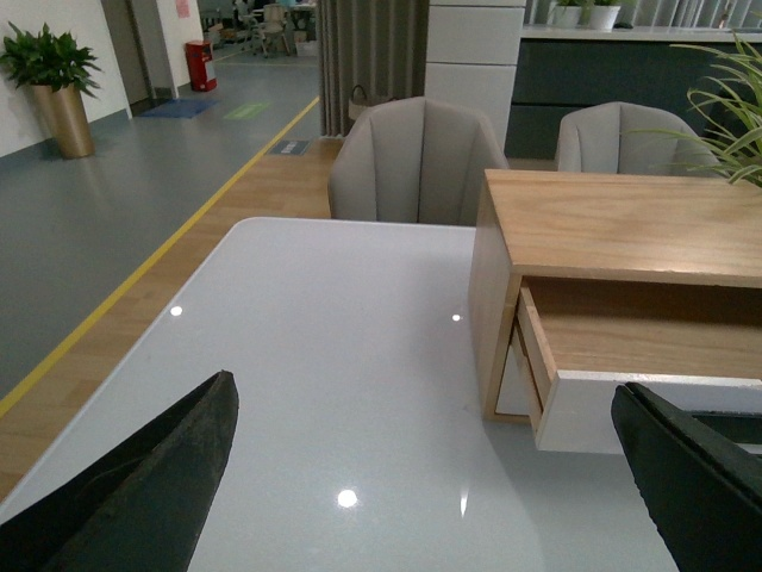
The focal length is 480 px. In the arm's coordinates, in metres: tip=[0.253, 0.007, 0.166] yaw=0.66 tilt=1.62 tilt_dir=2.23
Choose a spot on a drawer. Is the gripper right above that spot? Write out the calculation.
Drawer: at (631, 358)
Where the gripper would land: below the picture
Error right in the picture ≈ 0.226 m
Error up in the picture ≈ 0.279 m
Picture right, in the arm's axes = (cos(yaw), sin(yaw)) = (cos(0.66), sin(0.66)) = (0.790, 0.613)
Picture up, in the arm's axes = (-sin(yaw), cos(yaw)) = (-0.613, 0.790)
Move = error right × picture right + error up × picture up = 0.226 × (0.790, 0.613) + 0.279 × (-0.613, 0.790) = (0.008, 0.359) m
Goal = tip + move = (0.253, 0.007) + (0.008, 0.359) = (0.261, 0.366) m
Distance to move = √(0.008² + 0.359²) = 0.359 m
Lined up (within 0.02 m)? 0.359 ≥ 0.02, so no
